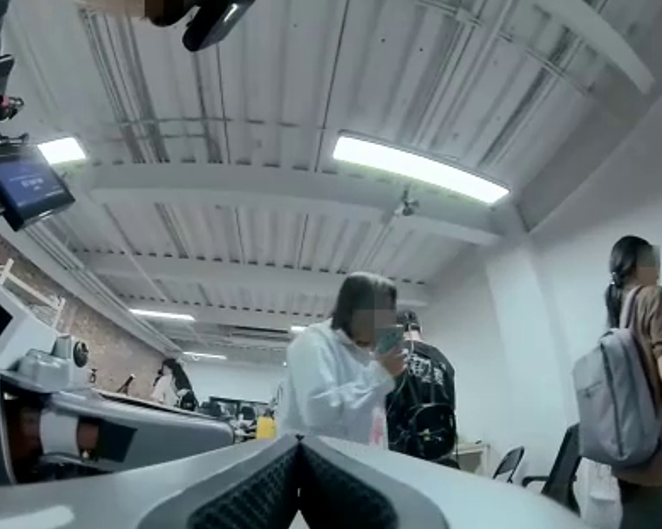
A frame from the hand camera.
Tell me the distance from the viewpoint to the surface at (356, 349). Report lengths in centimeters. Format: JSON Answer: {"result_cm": 75.1}
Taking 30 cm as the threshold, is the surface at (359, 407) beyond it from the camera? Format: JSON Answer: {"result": true}
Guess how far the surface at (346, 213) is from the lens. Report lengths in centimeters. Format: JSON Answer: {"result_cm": 207.1}
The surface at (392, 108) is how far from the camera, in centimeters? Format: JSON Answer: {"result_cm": 171.3}
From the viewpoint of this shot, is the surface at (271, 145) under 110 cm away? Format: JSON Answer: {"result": false}
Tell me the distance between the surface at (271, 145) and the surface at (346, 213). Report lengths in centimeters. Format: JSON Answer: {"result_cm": 79.3}
